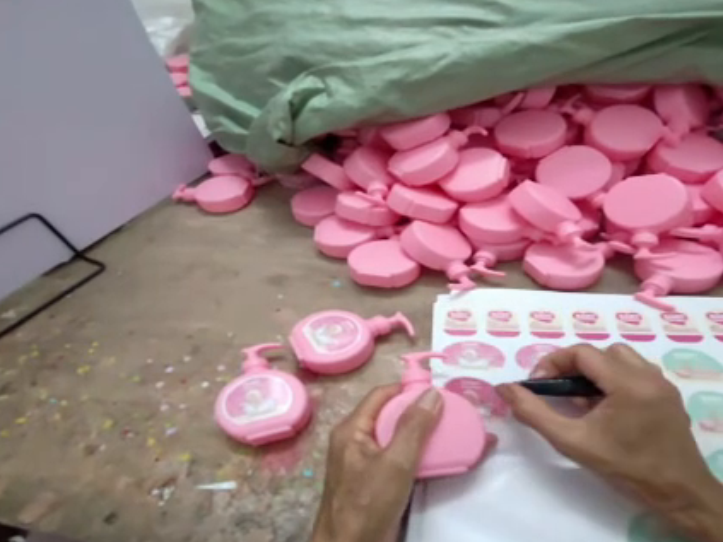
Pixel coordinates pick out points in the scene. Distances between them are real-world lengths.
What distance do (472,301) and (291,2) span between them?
418mm

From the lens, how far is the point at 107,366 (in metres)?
0.47

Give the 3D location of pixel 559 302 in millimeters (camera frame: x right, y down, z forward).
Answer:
(165, 34, 440)

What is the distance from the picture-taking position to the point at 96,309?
0.53 m

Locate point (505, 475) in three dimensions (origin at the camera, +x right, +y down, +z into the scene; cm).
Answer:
(9.1, 17.0, 33.6)

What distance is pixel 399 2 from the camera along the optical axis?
0.47 m

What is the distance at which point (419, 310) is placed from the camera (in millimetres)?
470

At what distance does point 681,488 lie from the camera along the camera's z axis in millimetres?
268

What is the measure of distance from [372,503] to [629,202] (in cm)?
37.0

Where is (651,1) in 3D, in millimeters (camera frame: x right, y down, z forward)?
(251, -309, 444)

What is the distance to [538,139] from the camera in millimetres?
487

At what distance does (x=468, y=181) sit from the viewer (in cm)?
48.3

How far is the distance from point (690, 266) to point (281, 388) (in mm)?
353

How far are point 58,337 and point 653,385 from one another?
0.49m

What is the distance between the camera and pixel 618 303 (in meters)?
0.43

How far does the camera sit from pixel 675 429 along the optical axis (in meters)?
0.28

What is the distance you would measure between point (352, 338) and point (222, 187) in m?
0.33
